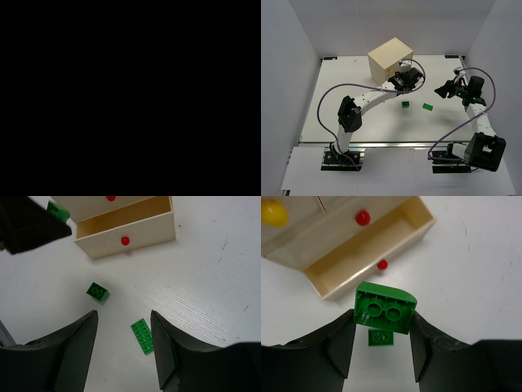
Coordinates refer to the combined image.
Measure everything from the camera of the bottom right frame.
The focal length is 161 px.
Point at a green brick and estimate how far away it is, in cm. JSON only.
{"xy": [385, 308], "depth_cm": 13.0}
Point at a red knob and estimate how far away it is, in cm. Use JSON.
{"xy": [382, 264], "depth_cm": 28.2}
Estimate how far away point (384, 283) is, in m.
0.33
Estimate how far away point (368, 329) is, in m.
0.30
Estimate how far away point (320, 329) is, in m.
0.10
